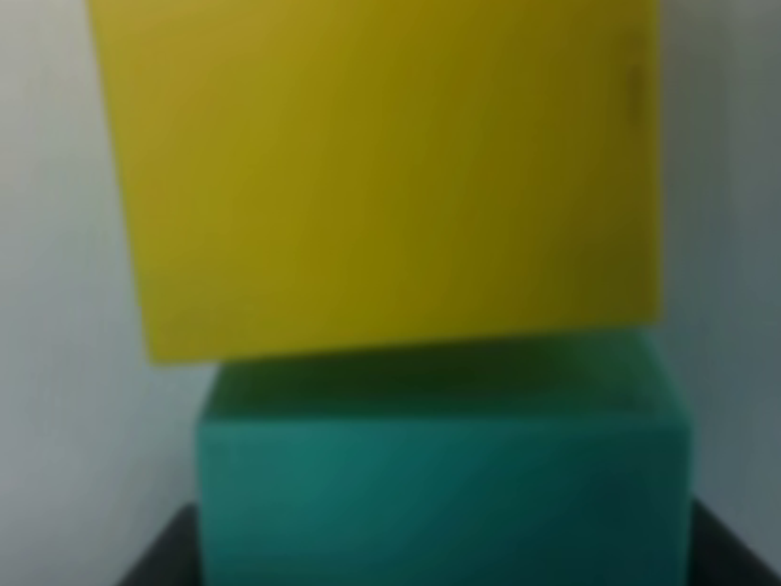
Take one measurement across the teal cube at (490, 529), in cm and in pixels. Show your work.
Actual size ≈ 4.6 cm
Endpoints: (199, 529), (689, 529)
Apparent size = 689 - 199 = 490 px
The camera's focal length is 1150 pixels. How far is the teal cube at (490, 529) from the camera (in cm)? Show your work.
Distance = focal length · actual size / apparent size = 1150 · 4.6 / 490 = 10.8 cm
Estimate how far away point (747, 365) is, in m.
0.136
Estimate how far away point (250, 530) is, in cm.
10.8
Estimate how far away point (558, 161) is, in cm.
9.6
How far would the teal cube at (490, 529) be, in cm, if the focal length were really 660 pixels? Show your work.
Distance = focal length · actual size / apparent size = 660 · 4.6 / 490 = 6.2 cm
